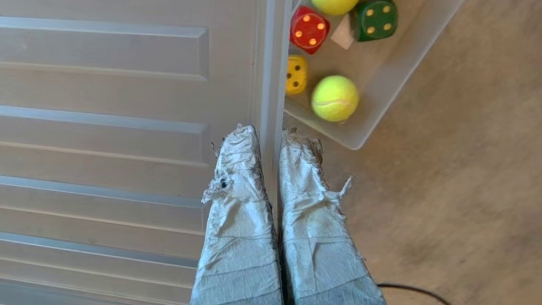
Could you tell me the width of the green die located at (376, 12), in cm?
About 5.5 cm.

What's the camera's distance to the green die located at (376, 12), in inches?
About 18.0 in.

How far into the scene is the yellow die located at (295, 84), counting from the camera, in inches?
About 19.5 in.

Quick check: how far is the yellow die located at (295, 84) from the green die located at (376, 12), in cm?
About 13.7 cm.

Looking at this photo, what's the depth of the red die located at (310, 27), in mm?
About 463 mm.

